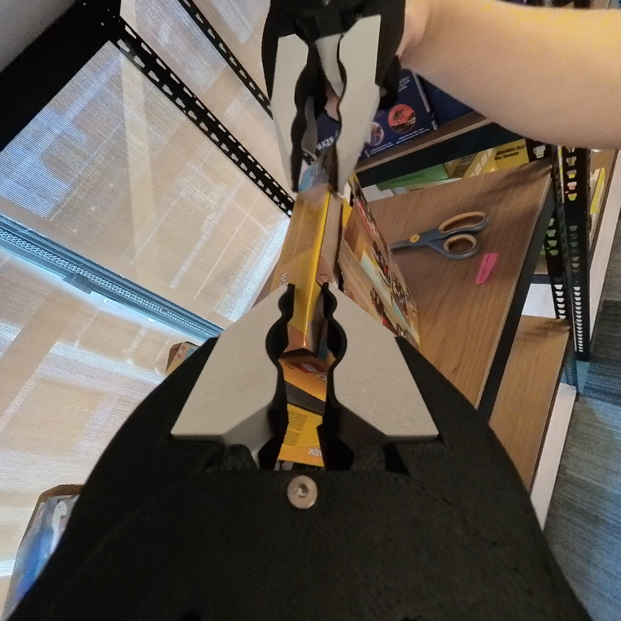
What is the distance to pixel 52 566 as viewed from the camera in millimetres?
45

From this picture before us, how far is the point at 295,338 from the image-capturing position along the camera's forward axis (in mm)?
131

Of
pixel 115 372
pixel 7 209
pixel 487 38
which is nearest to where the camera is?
pixel 487 38

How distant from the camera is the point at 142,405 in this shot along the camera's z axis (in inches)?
2.81

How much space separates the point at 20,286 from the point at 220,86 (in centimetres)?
61.2

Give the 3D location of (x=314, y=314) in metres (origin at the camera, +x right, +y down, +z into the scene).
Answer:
(0.002, 0.002, 0.137)

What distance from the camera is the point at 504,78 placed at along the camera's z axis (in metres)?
0.23

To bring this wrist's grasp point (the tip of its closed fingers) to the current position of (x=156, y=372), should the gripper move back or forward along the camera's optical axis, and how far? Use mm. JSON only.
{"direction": "forward", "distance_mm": 483}

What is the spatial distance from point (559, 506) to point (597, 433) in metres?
0.31

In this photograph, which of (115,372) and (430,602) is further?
(115,372)

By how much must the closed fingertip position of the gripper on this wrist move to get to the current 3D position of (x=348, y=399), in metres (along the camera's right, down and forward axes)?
(0.011, 0.039, -0.080)

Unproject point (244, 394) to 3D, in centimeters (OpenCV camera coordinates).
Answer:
(-1.9, 2.4, 7.4)

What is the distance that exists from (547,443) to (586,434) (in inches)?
6.39

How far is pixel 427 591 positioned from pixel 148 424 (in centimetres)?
6.6

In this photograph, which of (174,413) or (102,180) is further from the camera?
(102,180)

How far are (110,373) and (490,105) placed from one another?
77.6 centimetres

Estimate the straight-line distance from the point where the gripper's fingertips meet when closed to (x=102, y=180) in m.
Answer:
0.62

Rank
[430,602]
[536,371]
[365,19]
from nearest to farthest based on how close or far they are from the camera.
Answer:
[430,602]
[365,19]
[536,371]

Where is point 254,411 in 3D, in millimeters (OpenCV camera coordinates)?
(-15, 27, 69)

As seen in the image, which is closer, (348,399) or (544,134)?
(348,399)

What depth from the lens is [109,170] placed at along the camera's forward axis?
53.3cm

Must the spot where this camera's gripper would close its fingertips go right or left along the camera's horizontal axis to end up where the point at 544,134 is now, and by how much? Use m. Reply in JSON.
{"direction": "right", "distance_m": 0.236}

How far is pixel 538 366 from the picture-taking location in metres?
0.68

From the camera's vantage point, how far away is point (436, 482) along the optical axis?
0.179ft

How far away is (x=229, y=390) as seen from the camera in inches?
2.97

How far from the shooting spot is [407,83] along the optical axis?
1.758ft

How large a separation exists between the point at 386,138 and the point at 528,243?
47.8 centimetres
